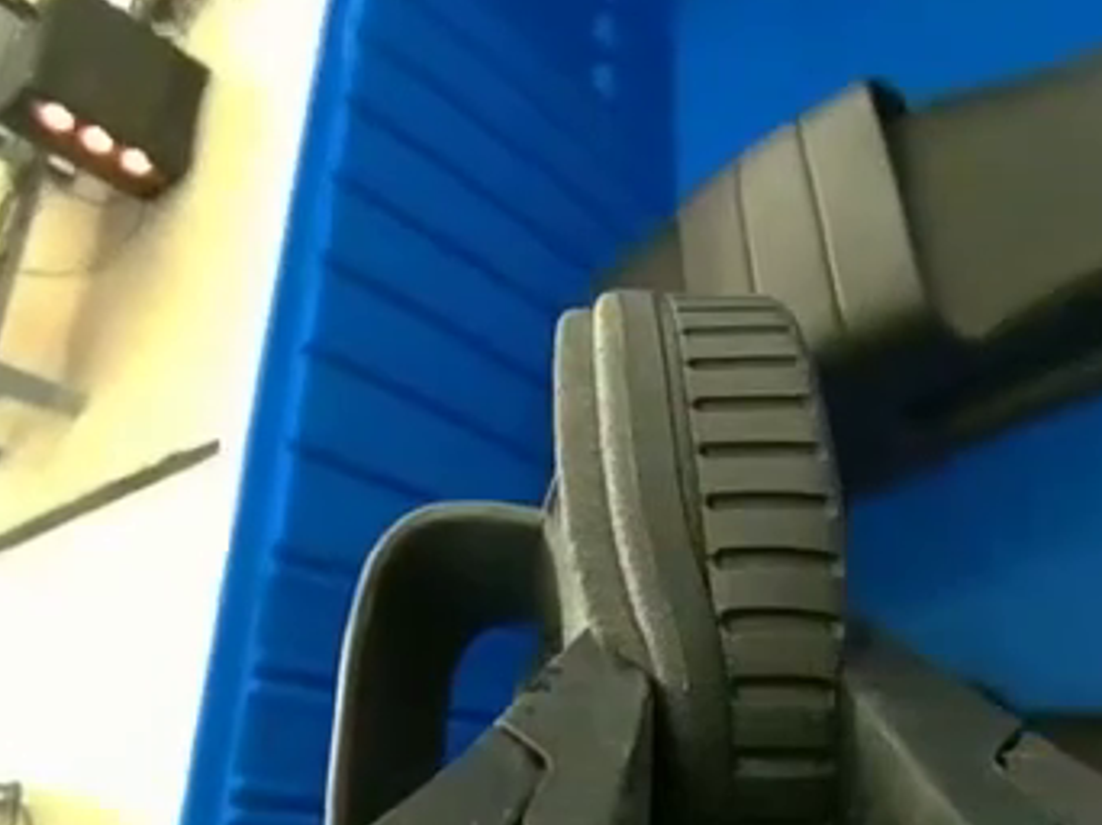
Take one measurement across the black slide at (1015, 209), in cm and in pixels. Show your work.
Physical span ≈ 10.3 cm
Endpoints: (969, 93), (1089, 392)
Span in the image = sqrt((1089 - 969)^2 + (392 - 93)^2) = 322 px
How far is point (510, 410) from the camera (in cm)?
37.0
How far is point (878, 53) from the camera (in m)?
0.462
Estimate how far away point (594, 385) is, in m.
0.105
